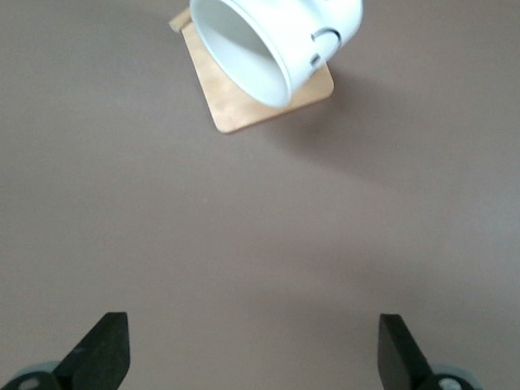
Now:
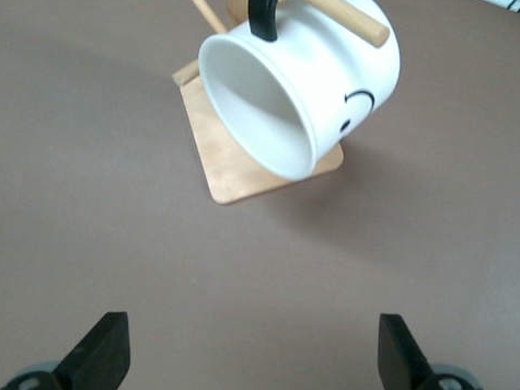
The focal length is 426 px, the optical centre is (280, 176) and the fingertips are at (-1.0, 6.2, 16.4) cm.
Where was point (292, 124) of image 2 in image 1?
[275, 61]
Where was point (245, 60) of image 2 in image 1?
[227, 11]
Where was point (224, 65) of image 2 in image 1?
[212, 14]
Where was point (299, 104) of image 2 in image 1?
[273, 48]
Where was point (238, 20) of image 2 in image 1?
out of view
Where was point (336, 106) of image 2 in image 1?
[305, 45]
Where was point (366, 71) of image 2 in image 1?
[327, 13]
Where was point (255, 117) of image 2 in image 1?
[245, 57]
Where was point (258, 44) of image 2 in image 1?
out of view
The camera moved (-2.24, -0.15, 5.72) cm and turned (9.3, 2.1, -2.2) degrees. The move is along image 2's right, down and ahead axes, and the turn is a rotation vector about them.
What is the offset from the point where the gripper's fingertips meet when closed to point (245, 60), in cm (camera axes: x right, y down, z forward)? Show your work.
Same point in image 1: (227, 11)
Lens distortion: small
With the camera's turn undone = (227, 11) rotated by (-9.3, -2.1, 2.2) degrees = (219, 84)
Shift in x = 219 − 245 = -26 px
Pixels from centre = 219 − 280 = -61 px
Depth = (focal length × move right − pixels from centre × move ahead) ÷ shift = (426 × (-2.24) − (-61) × 5.72) ÷ (-26) = (-954.24 − (-348.92)) ÷ (-26) = -605.32 ÷ (-26) = 23.3 cm
Right of the camera = (x − centre x) × depth ÷ focal length = (245 − 280) × 23.3 ÷ 426 = -1.9 cm
Down from the camera = (y − centre y) × depth ÷ focal length = (60 − 176) × 23.3 ÷ 426 = -6.3 cm
From the fingertips = (right, down, depth) − fingertips = (-1.9, -6.3, 23.3) − (-1.0, 6.2, 16.4) = (-0.9, -12.5, 6.9) cm
Between the fingers? no
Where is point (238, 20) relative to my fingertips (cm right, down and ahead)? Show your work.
Same point in image 1: out of view, so can't triangulate
Estimated depth ≈ 27.3 cm
Right of the camera = (x − centre x) × depth ÷ focal length = (238 − 280) × 27.3 ÷ 426 = -2.7 cm
Down from the camera = (y − centre y) × depth ÷ focal length = (20 − 176) × 27.3 ÷ 426 = -10.0 cm
From the fingertips = (right, down, depth) − fingertips = (-2.7, -10.0, 27.3) − (-1.0, 6.2, 16.4) = (-1.7, -16.2, 10.9) cm
Between the fingers? no
